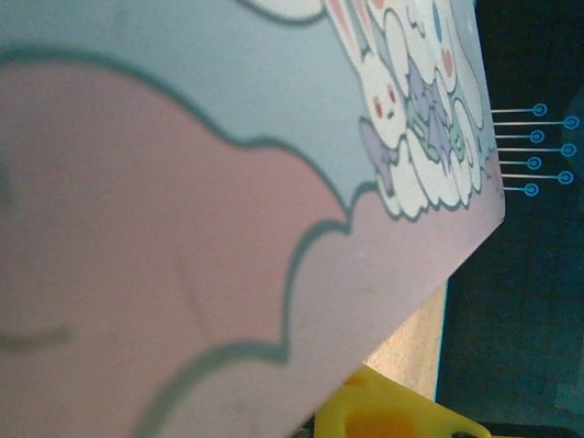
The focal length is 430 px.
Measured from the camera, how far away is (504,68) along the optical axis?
613mm

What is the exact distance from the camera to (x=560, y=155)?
57.3 centimetres

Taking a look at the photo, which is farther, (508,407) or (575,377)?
(508,407)

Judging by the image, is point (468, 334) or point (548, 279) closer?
point (548, 279)

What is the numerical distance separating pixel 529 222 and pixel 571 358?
187mm

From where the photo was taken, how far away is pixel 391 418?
0.067 meters

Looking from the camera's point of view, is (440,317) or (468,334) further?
(468,334)

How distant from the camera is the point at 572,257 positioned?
0.561 metres

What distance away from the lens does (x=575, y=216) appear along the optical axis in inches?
22.07

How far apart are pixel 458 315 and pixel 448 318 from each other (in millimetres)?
15

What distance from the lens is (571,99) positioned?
0.569 m

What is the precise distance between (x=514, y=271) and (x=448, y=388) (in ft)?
0.655

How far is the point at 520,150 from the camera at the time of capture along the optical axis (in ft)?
1.960

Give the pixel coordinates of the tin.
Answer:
[161,183]

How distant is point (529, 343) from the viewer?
58.2cm

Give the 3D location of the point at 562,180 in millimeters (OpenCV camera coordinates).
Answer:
(364, -52, 570)

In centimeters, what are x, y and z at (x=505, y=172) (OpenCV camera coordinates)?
(30.4, -6.6, 60.6)

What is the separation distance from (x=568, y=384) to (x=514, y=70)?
43.7 cm
